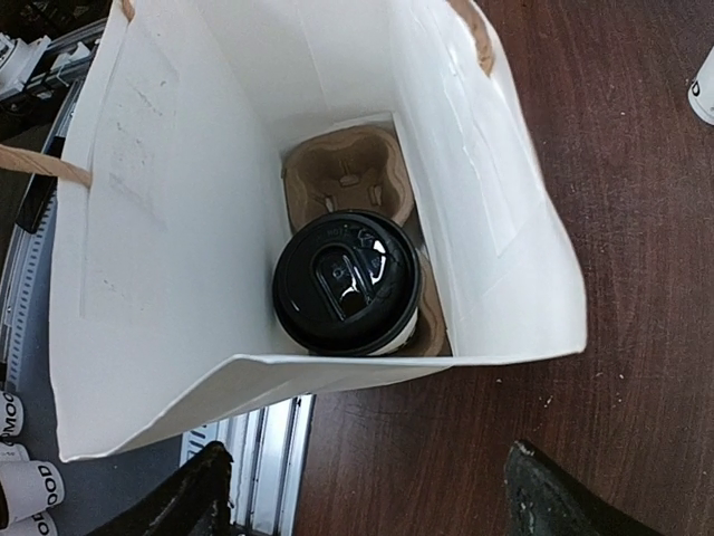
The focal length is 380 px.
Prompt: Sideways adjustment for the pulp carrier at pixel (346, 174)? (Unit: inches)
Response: Estimate: 0.7 in left.

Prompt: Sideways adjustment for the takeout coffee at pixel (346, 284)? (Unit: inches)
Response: Estimate: 0.4 in left.

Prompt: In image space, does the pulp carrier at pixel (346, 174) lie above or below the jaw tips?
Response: In the image, the pulp carrier at pixel (346, 174) is above the jaw tips.

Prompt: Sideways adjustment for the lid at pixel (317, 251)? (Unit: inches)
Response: Estimate: 1.1 in left.

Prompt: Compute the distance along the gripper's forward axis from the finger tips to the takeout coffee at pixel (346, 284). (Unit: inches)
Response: Approx. 4.8 in.

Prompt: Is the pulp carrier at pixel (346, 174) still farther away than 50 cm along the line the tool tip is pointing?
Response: No

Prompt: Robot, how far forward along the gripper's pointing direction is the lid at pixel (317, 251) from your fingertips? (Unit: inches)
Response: Looks like 5.3 in.

